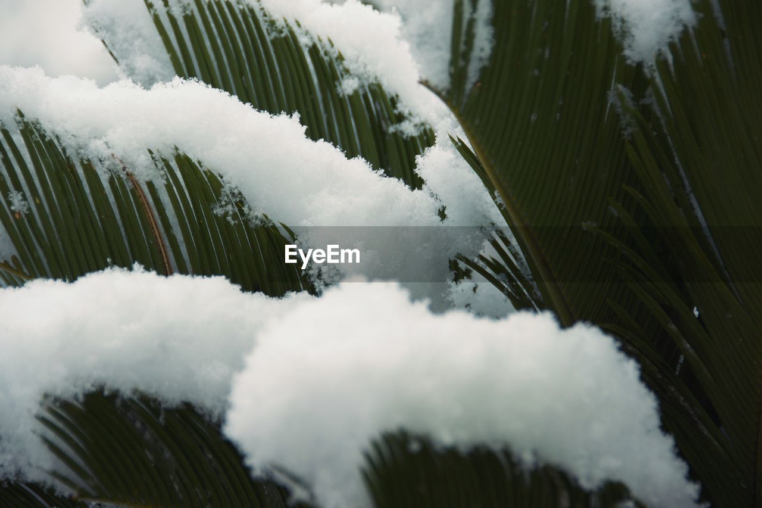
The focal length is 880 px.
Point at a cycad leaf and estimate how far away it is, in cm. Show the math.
Pixel: (150, 455)
Opposite edges: (38, 418), (303, 505)
Apparent span = √((303 − 38)² + (505 − 418)²) = 279 px
Real span ≈ 23.0 cm
Depth = focal length × real span / apparent span = 880 × 23.0 / 279 = 72.5 cm
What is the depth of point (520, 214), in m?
0.790
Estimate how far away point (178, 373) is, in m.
0.718
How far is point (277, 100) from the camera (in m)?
1.055
